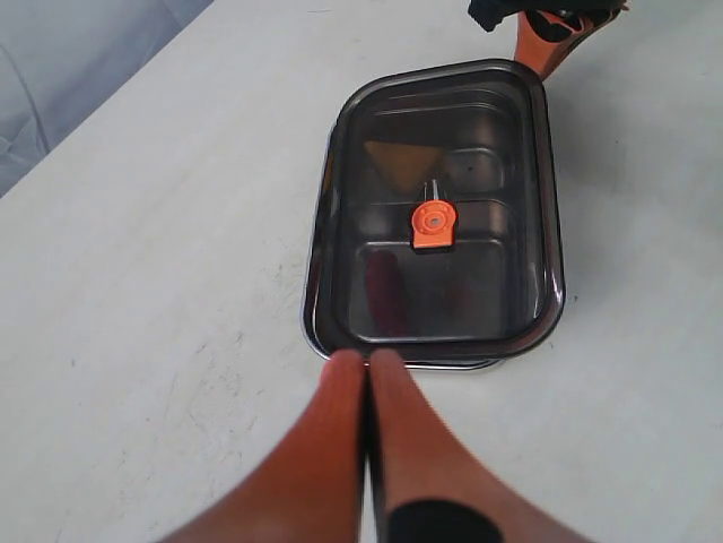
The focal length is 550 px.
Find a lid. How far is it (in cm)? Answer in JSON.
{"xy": [435, 263], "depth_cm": 43.3}
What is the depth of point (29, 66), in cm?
61.5
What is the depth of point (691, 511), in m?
0.329
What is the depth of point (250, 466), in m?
0.406
